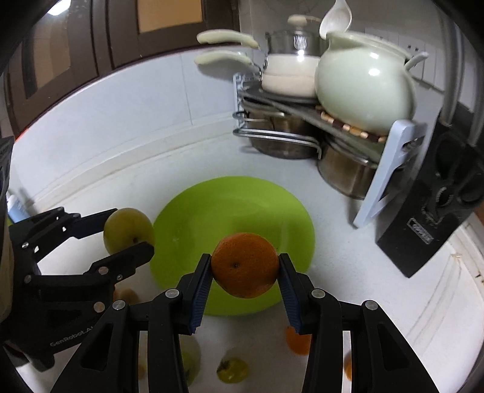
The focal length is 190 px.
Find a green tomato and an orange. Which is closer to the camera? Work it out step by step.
Green tomato: pixel (239, 367), depth ≈ 11.9 cm
Orange: pixel (244, 264), depth ≈ 9.8 cm
Comparison: 9.8 < 11.9
Closer to the camera: orange
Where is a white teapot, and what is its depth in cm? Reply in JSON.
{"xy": [363, 82], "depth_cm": 13.9}
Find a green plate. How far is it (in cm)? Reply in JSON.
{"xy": [214, 209], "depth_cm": 28.3}
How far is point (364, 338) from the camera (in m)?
0.05
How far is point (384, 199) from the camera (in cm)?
25.0
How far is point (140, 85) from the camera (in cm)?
31.1
